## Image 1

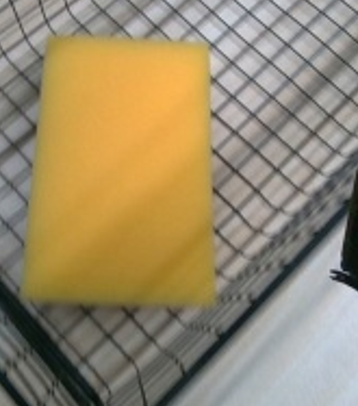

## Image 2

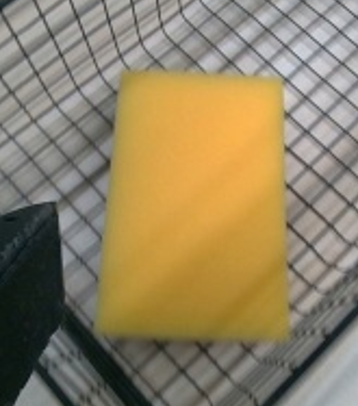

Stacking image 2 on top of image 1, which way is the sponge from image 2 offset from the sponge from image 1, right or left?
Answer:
right
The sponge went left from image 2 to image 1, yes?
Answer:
yes
